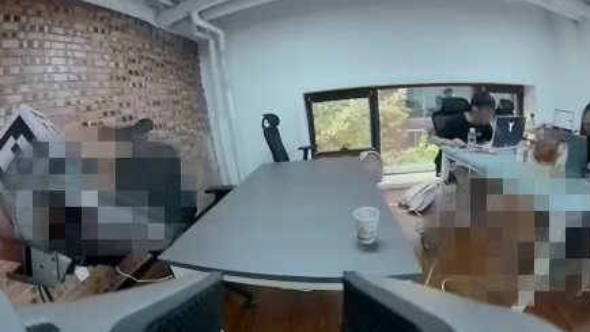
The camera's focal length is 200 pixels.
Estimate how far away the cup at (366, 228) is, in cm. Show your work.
Physical size ≈ 10.7 cm
Endpoints: (366, 207), (366, 244)
Size in the image = 244 − 207 = 37 px
Depth = focal length × physical size ÷ size in the image = 200 × 10.7 ÷ 37 = 57.8 cm
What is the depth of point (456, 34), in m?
1.849
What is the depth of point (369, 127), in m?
2.546
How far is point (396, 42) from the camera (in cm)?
204.1
